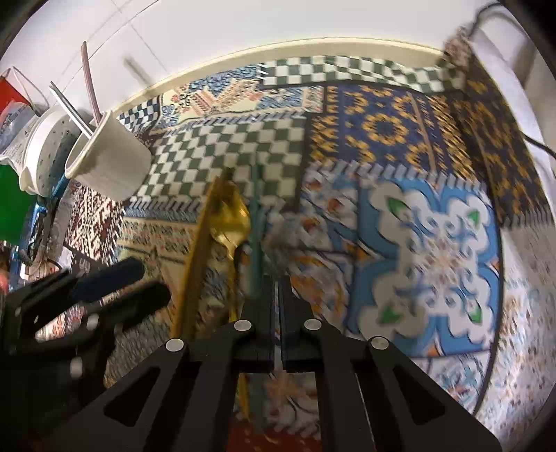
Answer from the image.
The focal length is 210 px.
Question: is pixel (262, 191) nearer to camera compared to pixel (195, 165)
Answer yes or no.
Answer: Yes.

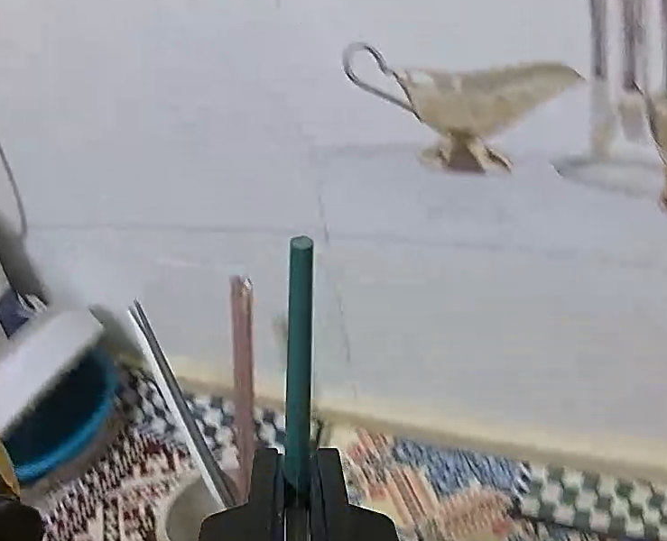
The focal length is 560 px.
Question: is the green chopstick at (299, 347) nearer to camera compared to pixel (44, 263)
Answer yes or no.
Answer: Yes.

